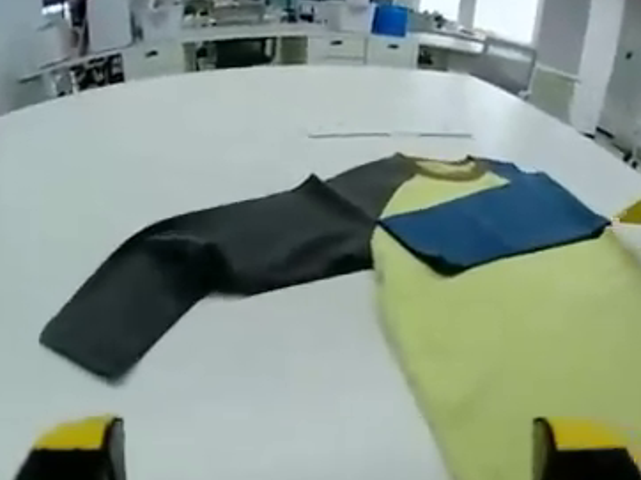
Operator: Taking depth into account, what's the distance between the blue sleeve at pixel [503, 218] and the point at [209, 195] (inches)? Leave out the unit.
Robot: 12.6
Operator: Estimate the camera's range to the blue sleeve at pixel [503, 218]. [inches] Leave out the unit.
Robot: 14.9
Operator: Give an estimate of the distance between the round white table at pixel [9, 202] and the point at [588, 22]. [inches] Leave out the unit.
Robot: 187.2
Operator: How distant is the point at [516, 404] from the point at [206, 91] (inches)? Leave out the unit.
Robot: 32.4
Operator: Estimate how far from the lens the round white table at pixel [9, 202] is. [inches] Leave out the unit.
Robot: 15.0
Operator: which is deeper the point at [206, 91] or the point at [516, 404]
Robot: point at [206, 91]
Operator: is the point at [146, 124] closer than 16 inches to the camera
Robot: no
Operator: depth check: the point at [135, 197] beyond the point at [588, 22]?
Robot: no
